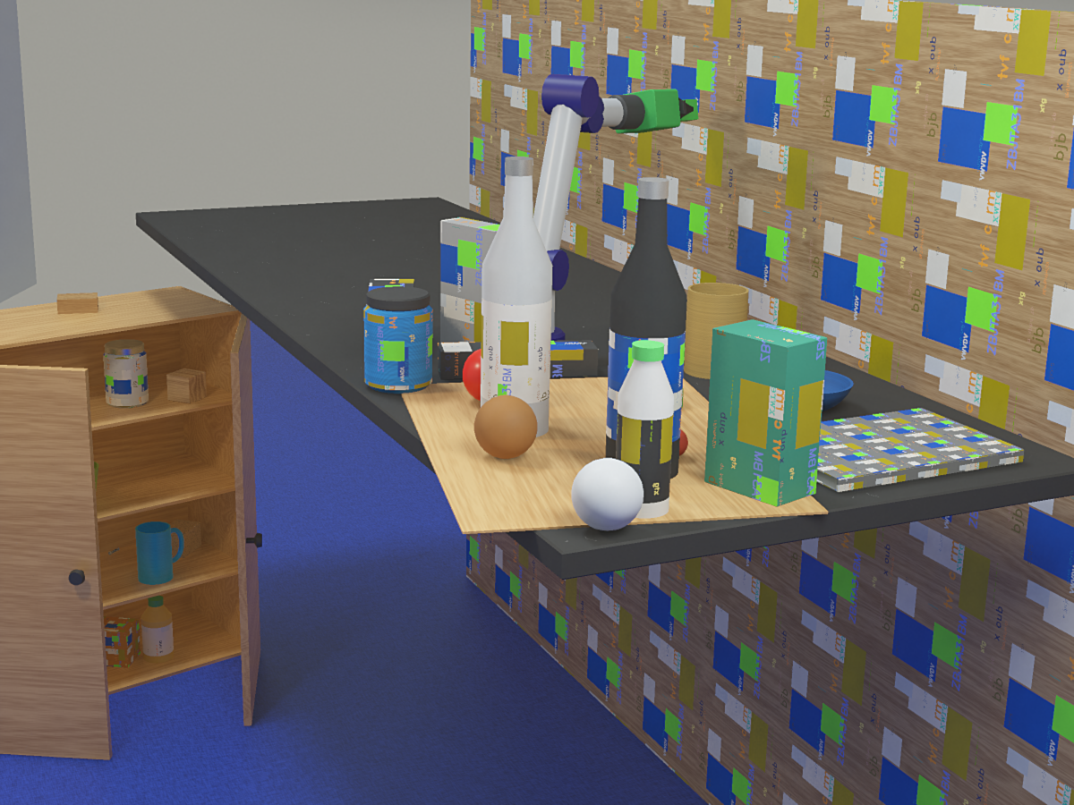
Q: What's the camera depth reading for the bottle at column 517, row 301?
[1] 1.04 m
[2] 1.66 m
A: [2] 1.66 m
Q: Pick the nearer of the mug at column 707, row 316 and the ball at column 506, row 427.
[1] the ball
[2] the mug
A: [1] the ball
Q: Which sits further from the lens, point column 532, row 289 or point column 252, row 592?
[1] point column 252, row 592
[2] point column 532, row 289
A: [1] point column 252, row 592
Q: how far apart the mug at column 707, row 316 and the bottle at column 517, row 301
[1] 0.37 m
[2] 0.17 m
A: [1] 0.37 m
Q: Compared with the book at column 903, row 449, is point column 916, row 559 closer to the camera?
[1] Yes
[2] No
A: [2] No
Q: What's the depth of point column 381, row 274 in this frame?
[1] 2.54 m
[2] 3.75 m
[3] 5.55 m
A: [1] 2.54 m
